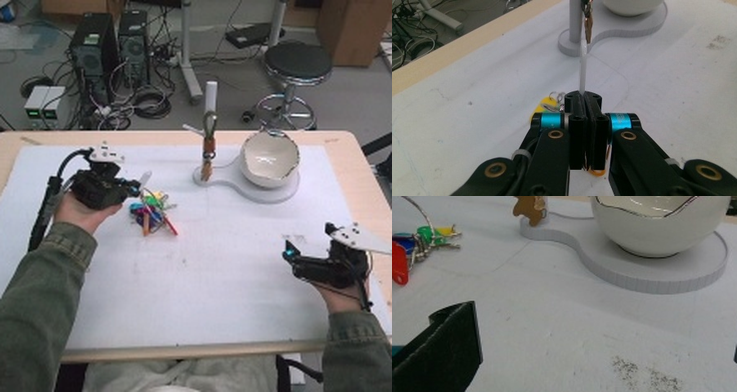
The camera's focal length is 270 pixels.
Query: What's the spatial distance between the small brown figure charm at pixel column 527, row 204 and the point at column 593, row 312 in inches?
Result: 6.4
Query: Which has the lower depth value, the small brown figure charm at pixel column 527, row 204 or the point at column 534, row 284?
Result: point at column 534, row 284
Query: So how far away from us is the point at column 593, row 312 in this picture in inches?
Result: 9.4
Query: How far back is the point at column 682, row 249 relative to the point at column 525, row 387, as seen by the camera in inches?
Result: 2.7
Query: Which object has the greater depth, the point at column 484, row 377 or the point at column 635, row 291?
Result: point at column 635, row 291
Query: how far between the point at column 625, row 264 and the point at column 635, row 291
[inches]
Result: 1.3
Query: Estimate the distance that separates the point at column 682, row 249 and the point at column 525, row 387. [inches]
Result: 7.4
